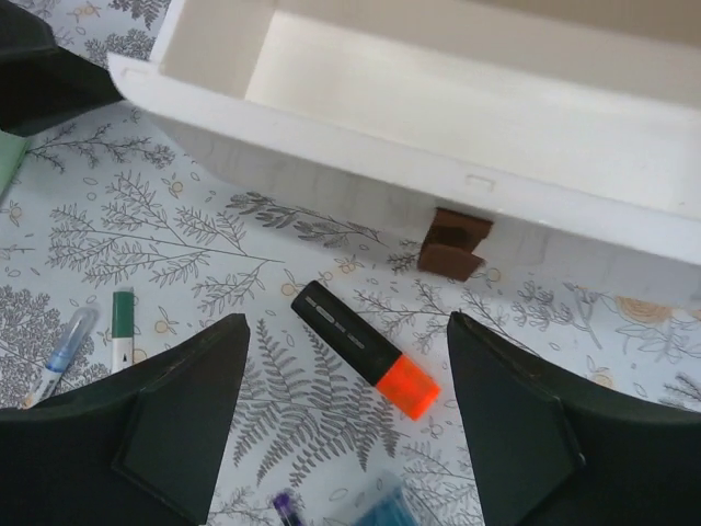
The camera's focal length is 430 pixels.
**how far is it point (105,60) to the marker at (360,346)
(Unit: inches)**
11.1

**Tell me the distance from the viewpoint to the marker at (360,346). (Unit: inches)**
10.3

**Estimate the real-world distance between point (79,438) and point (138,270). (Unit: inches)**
10.1

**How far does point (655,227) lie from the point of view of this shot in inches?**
5.1

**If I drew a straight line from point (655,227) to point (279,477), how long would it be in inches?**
9.5

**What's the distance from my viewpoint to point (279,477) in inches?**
10.5

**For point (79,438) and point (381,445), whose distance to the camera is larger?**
point (381,445)

